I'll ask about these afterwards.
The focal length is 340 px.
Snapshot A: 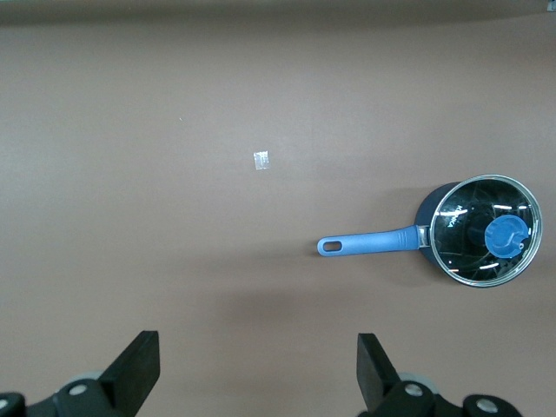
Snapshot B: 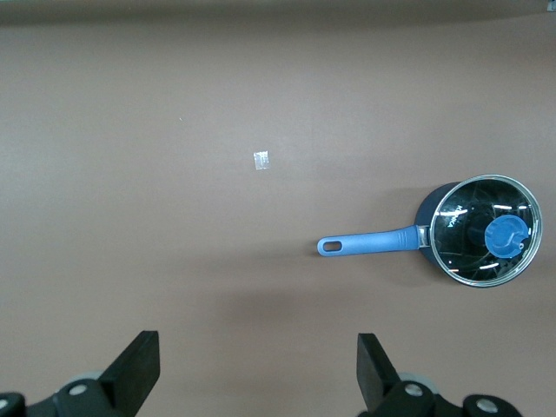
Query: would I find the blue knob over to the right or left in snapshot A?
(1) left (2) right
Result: 2
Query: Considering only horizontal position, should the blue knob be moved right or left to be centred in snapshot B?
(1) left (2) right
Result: 1
